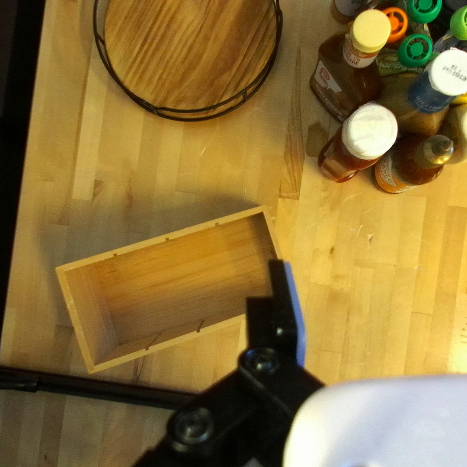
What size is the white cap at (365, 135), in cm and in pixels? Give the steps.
True size ~ 5.8 cm
Edge pixels: (350, 151), (390, 111)
Size in the image = sqrt((390 - 350)**2 + (151 - 111)**2) = 57 px
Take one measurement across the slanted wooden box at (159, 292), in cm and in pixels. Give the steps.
True size ~ 26.8 cm
Edge pixels: (72, 320), (277, 256)
Size in the image = sqrt((277 - 72)**2 + (320 - 256)**2) = 215 px
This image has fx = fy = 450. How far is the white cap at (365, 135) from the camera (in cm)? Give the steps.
Depth = focal length * true size / size in the image = 450 * 5.8 / 57 = 45.8 cm
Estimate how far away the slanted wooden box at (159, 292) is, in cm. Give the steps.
Depth = focal length * true size / size in the image = 450 * 26.8 / 215 = 56.1 cm
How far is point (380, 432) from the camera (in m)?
0.071
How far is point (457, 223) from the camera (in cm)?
60.8
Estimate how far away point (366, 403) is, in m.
0.076
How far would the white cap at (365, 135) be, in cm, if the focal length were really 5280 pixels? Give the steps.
Depth = focal length * true size / size in the image = 5280 * 5.8 / 57 = 537.3 cm
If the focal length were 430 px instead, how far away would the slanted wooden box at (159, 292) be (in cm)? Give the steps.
Depth = focal length * true size / size in the image = 430 * 26.8 / 215 = 53.6 cm
